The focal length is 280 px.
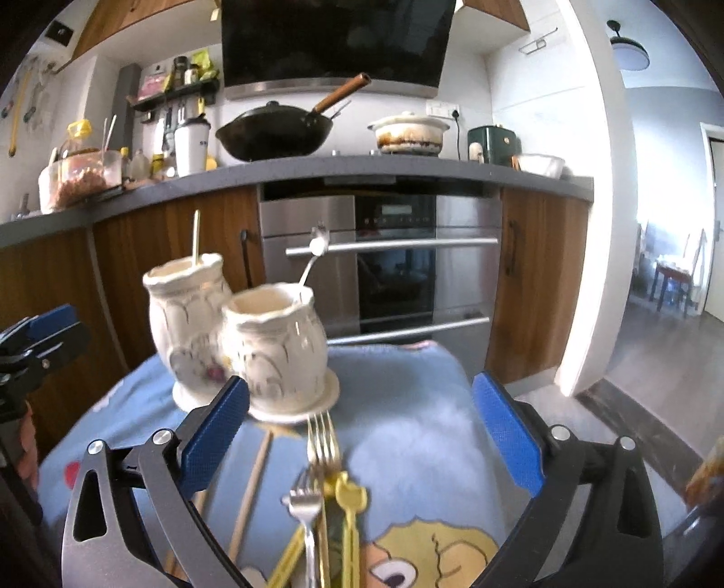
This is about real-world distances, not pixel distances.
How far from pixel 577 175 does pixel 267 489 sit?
1182 mm

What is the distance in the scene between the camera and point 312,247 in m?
0.26

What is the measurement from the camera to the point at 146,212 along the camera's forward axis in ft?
1.53

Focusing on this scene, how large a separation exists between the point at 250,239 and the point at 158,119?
3.136 ft

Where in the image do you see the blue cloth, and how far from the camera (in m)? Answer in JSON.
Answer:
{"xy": [407, 398], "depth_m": 0.271}

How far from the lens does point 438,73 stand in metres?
0.88

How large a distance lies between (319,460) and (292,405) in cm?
5.4

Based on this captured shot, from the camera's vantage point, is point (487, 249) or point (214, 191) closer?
point (214, 191)

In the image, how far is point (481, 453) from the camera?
0.644ft

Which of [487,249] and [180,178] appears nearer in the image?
[180,178]

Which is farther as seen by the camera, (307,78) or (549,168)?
(307,78)

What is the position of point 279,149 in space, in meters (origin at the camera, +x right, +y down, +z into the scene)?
(-0.234, -0.424, 0.683)

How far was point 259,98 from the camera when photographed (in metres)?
0.88

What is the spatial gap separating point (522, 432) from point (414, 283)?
1.978ft

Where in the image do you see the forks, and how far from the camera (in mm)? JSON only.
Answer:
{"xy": [316, 492], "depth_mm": 162}

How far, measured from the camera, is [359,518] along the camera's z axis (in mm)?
149

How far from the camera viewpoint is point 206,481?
63 mm

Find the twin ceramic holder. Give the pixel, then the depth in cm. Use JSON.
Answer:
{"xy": [272, 348], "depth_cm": 20.2}

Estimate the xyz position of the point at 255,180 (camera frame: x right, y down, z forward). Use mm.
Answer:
(-211, -234, 486)

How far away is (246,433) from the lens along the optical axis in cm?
22.6
